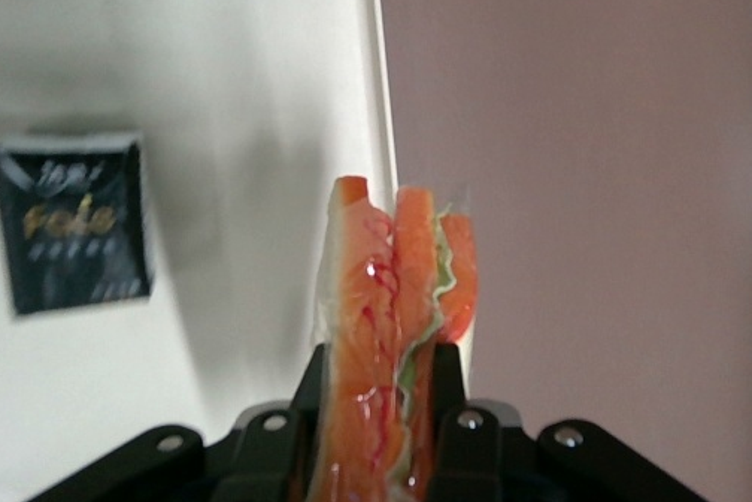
Operator: What length does the small black packet have? Measure in cm. Leave out the unit.
Robot: 7.1
Operator: What's the distance from my viewpoint to the small black packet? Measure in cm. Leave out the unit.
Robot: 23.5
